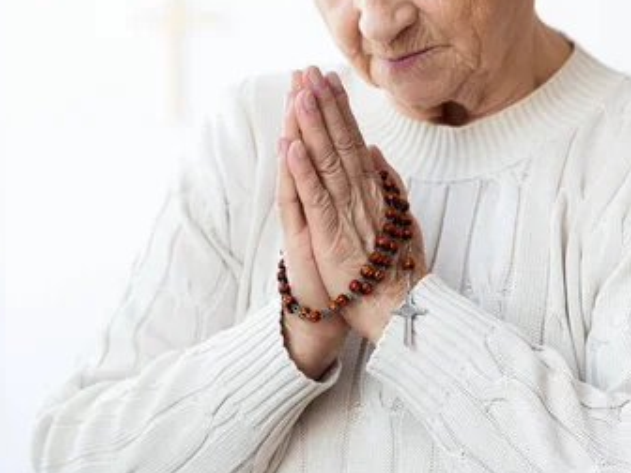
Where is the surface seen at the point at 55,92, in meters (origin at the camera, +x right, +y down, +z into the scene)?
(-0.62, -0.34, 3.38)

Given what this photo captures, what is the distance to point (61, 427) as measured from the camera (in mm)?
1443

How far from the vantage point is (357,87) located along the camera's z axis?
1634mm

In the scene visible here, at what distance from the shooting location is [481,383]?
129cm

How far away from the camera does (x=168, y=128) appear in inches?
136

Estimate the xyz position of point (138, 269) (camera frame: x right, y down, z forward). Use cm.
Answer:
(-19, 4, 153)

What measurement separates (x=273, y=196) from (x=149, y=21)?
2002 mm

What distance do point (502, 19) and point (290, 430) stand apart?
0.46 m

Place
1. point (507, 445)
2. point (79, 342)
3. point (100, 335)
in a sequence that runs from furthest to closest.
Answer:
1. point (79, 342)
2. point (100, 335)
3. point (507, 445)

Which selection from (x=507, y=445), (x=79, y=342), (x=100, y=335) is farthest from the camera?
(x=79, y=342)

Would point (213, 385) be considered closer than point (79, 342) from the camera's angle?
Yes

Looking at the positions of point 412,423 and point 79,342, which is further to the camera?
point 79,342

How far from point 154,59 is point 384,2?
216 centimetres

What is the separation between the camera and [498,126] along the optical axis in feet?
4.99

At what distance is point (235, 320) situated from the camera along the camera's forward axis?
4.99ft

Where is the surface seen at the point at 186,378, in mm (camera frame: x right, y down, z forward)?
(-128, 141, 1411)

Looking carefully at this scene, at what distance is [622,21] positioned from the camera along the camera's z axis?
3357 mm

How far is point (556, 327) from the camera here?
4.60ft

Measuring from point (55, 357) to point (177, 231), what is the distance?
1.86m

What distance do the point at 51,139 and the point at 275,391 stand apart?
2114 millimetres

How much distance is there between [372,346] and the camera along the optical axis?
4.81 feet

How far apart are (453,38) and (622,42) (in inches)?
81.6

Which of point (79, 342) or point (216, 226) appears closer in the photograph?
point (216, 226)
